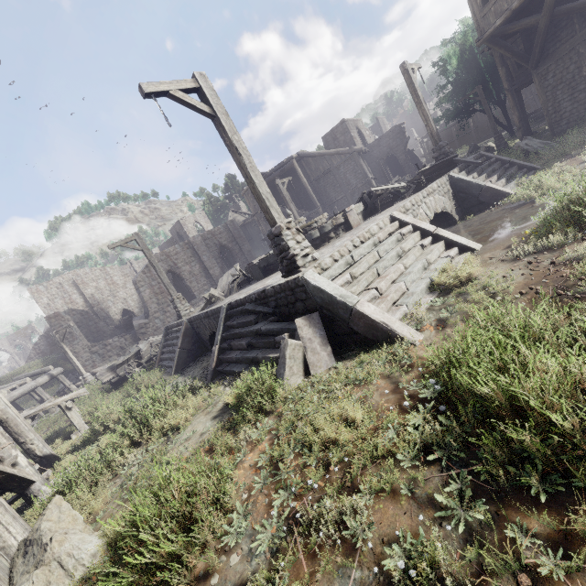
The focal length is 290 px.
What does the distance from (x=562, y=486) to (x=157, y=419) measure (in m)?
6.77

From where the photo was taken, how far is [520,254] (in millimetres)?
5352

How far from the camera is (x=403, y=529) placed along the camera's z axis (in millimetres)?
2230

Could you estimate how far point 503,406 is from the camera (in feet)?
8.05

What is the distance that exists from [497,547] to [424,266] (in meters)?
5.32

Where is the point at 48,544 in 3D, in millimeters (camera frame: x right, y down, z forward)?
(-3105, 3198, 3729)

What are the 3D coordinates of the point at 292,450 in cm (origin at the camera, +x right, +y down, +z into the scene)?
(-1, 197, 368)

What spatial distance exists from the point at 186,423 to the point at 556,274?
7.08 m

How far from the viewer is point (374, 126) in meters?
54.4

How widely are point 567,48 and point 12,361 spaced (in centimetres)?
10301

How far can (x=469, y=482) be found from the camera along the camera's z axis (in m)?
2.24

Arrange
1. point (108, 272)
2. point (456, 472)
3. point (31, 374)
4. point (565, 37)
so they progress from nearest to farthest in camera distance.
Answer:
point (456, 472) < point (565, 37) < point (31, 374) < point (108, 272)

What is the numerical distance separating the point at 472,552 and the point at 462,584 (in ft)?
0.60

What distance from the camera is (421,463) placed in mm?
2676

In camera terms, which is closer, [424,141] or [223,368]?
[223,368]

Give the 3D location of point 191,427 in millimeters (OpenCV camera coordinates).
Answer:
(-2079, 2756, 6020)

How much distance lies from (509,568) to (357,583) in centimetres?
99

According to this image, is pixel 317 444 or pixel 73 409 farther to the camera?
pixel 73 409

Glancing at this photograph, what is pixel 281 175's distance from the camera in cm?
3161

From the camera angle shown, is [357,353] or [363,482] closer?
[363,482]

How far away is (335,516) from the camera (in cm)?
255

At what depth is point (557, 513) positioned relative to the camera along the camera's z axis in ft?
6.17

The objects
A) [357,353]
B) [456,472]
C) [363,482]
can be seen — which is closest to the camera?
[456,472]
